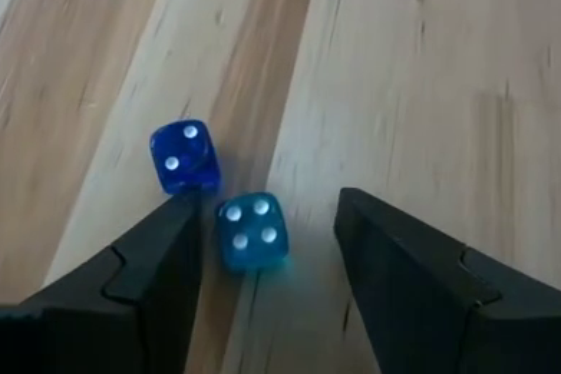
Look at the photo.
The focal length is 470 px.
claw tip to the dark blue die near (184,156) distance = 1.1 inches
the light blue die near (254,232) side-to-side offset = left 0.2 inches
